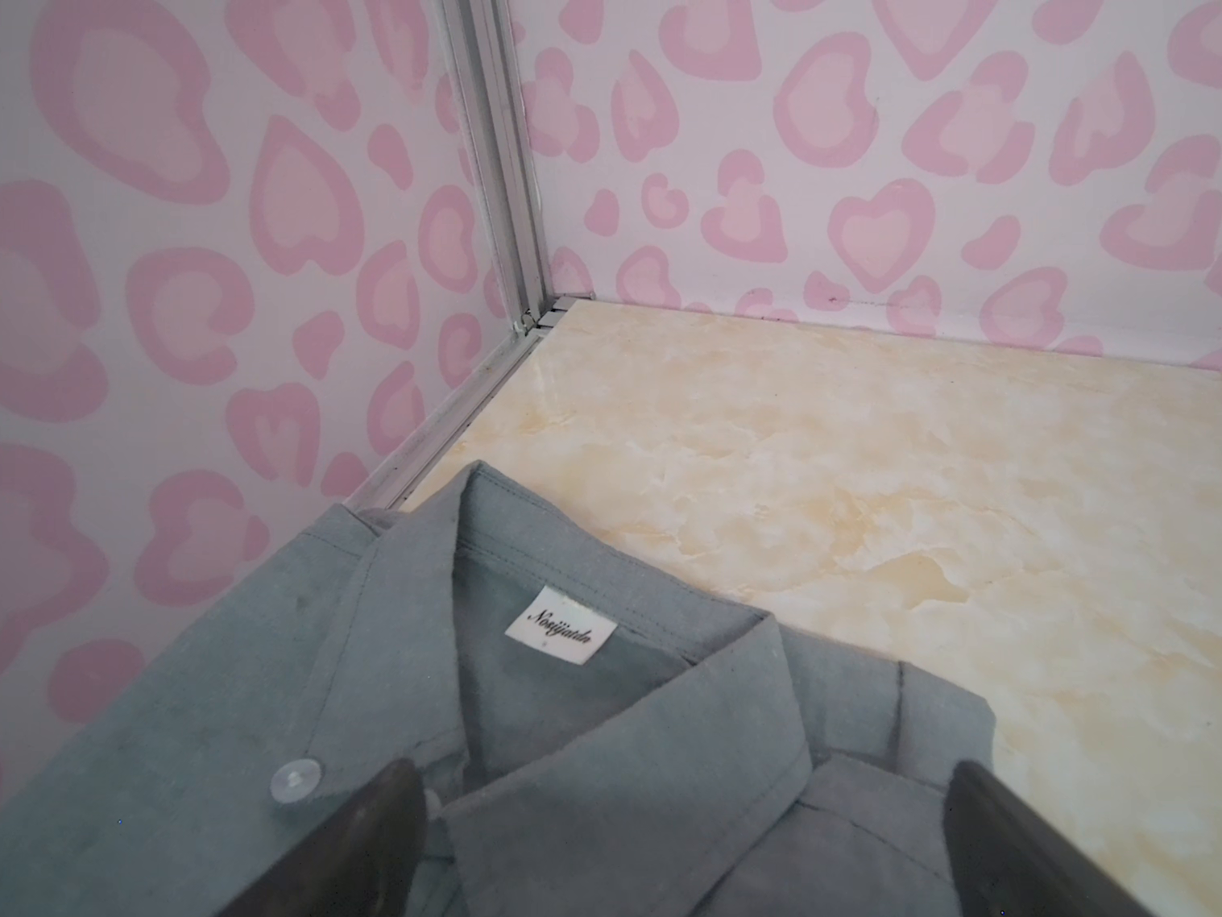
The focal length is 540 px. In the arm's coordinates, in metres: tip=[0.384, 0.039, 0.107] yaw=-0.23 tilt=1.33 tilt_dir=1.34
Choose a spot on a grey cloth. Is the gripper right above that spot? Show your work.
Grey cloth: pixel (690, 794)
Where the gripper would land: (675, 911)
Offset right in the image ~ 0.004 m
Offset up in the image ~ 0.025 m
Image right, in the arm's axes = (cos(yaw), sin(yaw)) = (cos(-0.23), sin(-0.23)) = (0.974, -0.228)
Image up, in the arm's axes = (-sin(yaw), cos(yaw)) = (0.228, 0.974)
Move = offset right * image right + offset up * image up = 0.004 * (0.974, -0.228) + 0.025 * (0.228, 0.974) = (0.010, 0.023) m
New position = tip + move = (0.384, 0.039) + (0.010, 0.023) = (0.394, 0.062) m
Length of the move = sqrt(0.010**2 + 0.023**2) = 0.025 m
Lined up (within 0.02 m)? 0.025 >= 0.02, so no
